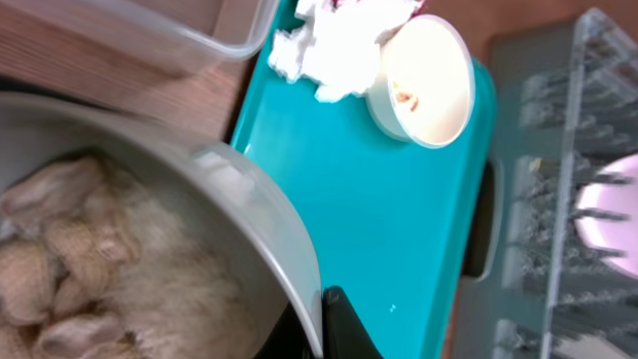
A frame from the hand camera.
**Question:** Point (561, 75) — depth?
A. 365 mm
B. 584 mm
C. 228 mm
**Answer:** A. 365 mm

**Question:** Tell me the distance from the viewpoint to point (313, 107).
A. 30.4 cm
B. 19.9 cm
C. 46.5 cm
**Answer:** A. 30.4 cm

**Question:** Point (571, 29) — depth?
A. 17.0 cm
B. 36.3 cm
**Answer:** B. 36.3 cm

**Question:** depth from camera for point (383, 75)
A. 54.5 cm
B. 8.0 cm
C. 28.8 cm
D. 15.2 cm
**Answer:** C. 28.8 cm

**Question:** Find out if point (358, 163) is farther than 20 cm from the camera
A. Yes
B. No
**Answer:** A. Yes

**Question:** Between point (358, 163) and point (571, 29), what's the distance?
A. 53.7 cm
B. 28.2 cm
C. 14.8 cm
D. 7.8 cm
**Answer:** B. 28.2 cm

